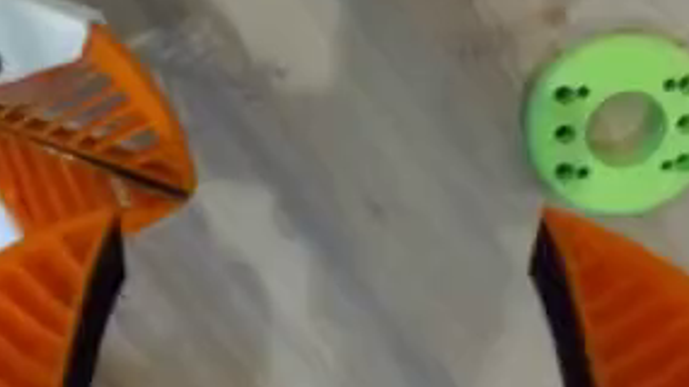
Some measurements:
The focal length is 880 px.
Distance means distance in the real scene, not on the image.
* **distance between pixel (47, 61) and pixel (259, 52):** 7.5 in
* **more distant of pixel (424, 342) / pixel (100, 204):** pixel (424, 342)
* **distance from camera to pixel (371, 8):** 17.0 in
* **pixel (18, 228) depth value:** 10.3 in
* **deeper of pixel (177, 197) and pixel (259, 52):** pixel (259, 52)
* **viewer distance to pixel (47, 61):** 10.0 in
